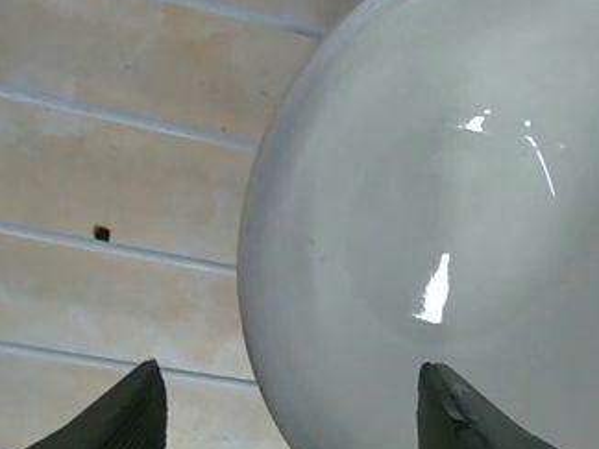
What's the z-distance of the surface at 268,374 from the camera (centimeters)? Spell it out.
fifteen centimetres
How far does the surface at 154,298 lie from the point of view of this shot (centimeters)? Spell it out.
twenty-two centimetres
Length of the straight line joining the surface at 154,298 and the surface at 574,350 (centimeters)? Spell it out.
eleven centimetres
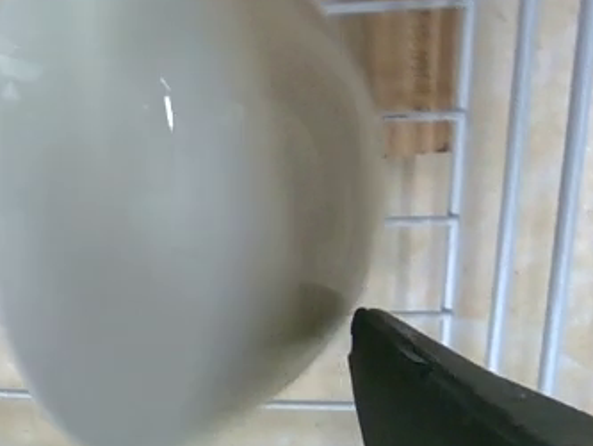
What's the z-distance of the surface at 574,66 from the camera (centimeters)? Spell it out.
twenty-four centimetres
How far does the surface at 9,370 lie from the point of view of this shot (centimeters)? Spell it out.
twenty-seven centimetres
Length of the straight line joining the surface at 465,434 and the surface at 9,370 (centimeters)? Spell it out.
twenty-one centimetres
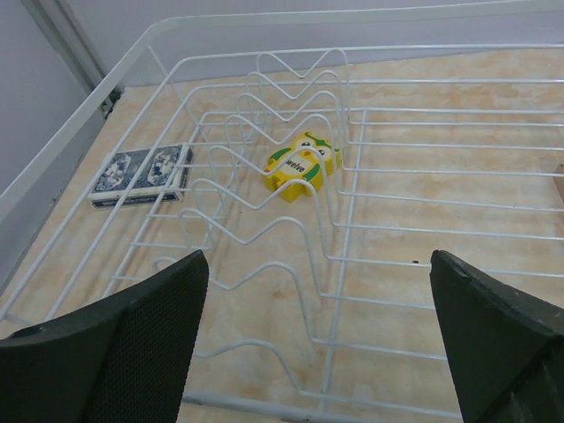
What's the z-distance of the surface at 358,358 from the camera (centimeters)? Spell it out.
twenty-four centimetres
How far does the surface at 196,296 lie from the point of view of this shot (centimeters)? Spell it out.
fourteen centimetres
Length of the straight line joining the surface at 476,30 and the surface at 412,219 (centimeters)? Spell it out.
twenty-nine centimetres
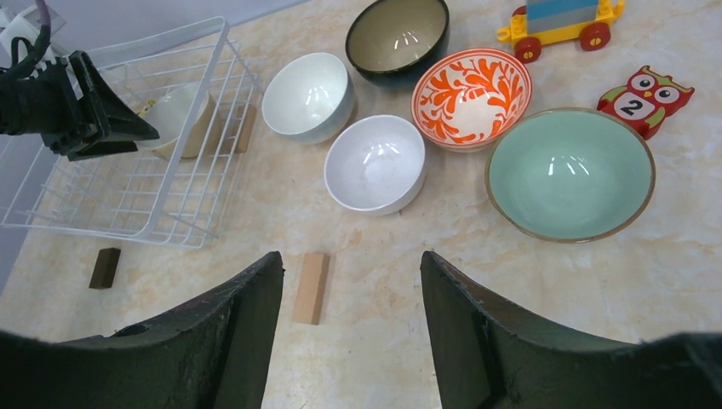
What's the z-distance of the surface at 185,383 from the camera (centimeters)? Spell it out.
six centimetres
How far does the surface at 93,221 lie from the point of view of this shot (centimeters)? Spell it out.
sixty-two centimetres
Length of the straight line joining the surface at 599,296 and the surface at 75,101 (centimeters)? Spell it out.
fifty-four centimetres
